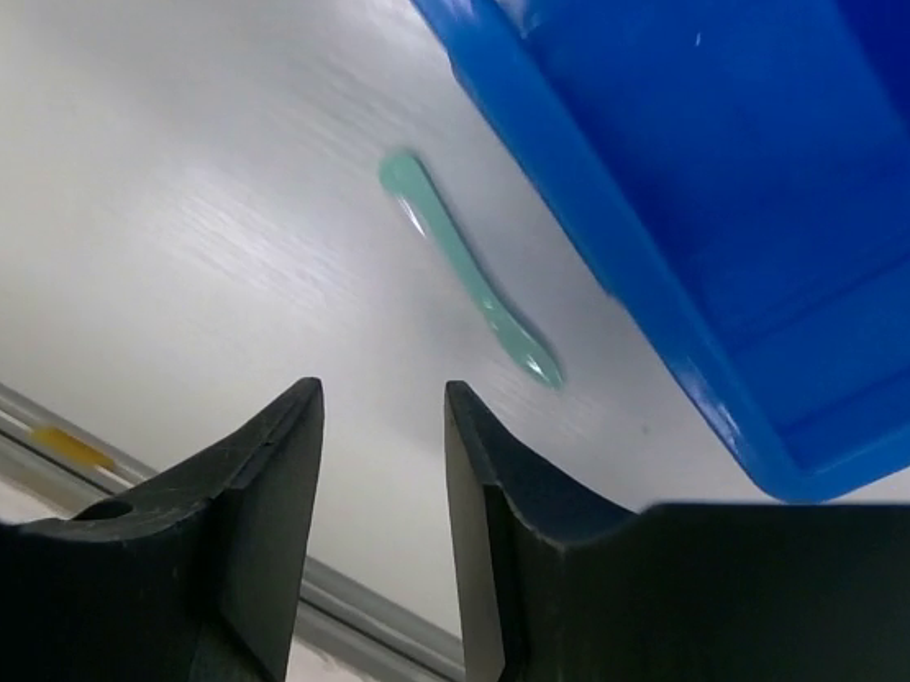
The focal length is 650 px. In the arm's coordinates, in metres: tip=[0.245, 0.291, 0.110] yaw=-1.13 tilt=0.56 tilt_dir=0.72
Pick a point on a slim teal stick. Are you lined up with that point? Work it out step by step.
Slim teal stick: at (466, 266)
Where the gripper would land: (437, 279)
Gap right in the image ≈ 0.011 m
Gap up in the image ≈ 0.006 m
Image right, in the arm's axes = (cos(yaw), sin(yaw)) = (cos(-1.13), sin(-1.13)) = (0.427, -0.904)
Image up, in the arm's axes = (-sin(yaw), cos(yaw)) = (0.904, 0.427)
Move = gap right × image right + gap up × image up = 0.011 × (0.427, -0.904) + 0.006 × (0.904, 0.427) = (0.010, -0.007) m
Goal = tip + move = (0.245, 0.291) + (0.010, -0.007) = (0.255, 0.284) m
Length of the move = √(0.010² + (-0.007)²) = 0.012 m
Lined up (within 0.02 m)? 0.012 < 0.02, so yes
